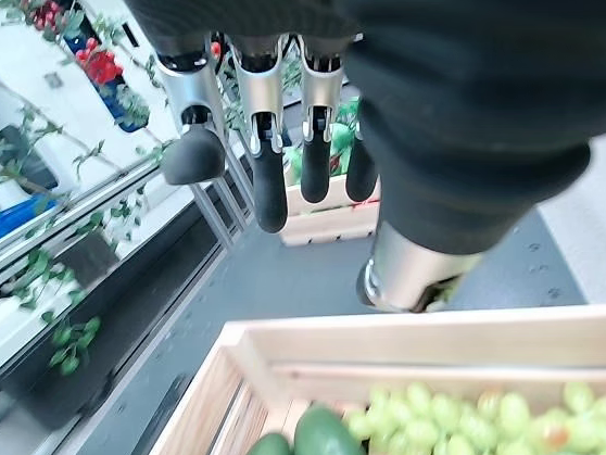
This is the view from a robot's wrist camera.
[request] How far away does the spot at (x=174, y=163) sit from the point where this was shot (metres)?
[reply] Looks like 0.116 m.
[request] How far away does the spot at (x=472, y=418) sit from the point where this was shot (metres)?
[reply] Looks like 0.233 m.
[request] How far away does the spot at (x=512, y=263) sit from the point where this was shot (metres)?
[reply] Looks like 0.463 m.
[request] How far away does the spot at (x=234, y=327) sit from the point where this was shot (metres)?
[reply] Looks like 0.343 m.
